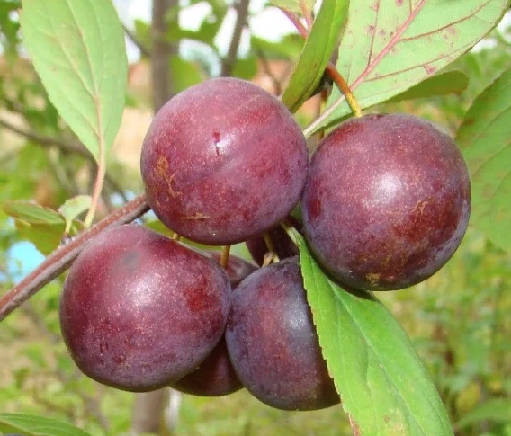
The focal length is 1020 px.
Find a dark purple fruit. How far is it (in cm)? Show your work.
Pixel: (385, 200)
Edges: (354, 287), (416, 118)
Apparent span = √((416 − 354)² + (287 − 118)²) = 180 px
True span ≈ 3.3 cm
Distance from the camera = focal length × true span ÷ apparent span = 1020 × 3.3 ÷ 180 = 18.7 cm
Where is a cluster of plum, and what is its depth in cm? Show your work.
Pixel: (237, 200)
Edges: (71, 348), (449, 139)
Apparent span = √((449 − 71)² + (348 − 139)²) = 432 px
True span ≈ 8.1 cm
Distance from the camera = focal length × true span ÷ apparent span = 1020 × 8.1 ÷ 432 = 19.1 cm
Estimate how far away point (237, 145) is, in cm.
18.5
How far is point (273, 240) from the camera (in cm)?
21.9
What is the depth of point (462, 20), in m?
0.20
